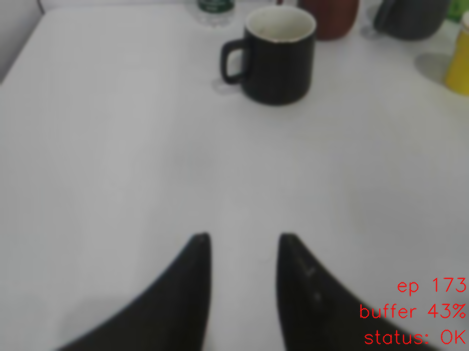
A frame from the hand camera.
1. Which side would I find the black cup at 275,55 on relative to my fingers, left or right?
right
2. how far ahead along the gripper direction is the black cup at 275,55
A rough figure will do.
326 mm
